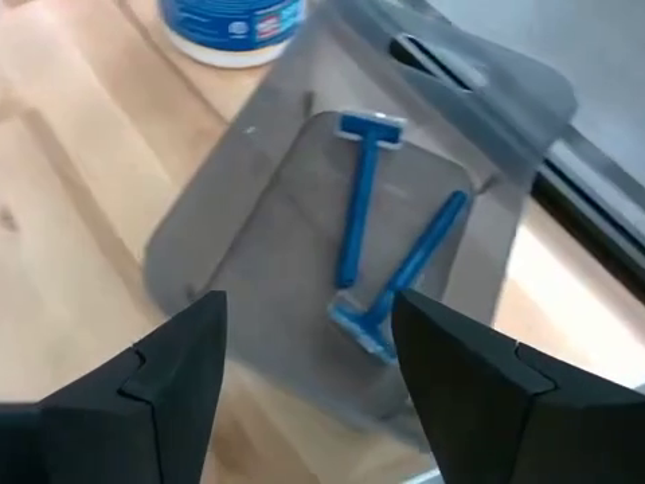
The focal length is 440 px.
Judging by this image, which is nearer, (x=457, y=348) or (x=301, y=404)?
(x=457, y=348)

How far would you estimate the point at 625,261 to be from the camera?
0.27 meters

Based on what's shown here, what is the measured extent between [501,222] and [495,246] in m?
0.01

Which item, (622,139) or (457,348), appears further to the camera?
(622,139)

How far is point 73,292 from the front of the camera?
0.22 m

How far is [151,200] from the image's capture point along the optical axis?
252 millimetres

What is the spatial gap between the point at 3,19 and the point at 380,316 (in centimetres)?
33.2

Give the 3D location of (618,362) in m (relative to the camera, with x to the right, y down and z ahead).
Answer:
(0.163, 0.067, 0.259)

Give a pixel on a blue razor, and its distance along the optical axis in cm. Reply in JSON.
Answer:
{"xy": [362, 230], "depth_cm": 25.4}

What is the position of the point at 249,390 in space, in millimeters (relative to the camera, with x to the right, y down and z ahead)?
(-37, 75, 218)

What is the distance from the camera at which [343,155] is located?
28.3 cm

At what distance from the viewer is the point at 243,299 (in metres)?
0.24

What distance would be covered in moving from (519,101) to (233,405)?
21.7cm

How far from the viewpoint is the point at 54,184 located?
24.5 centimetres

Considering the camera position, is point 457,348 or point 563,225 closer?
point 457,348

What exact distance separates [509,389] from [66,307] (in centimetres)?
22.3

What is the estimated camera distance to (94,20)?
0.993 ft

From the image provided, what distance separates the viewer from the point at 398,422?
223mm
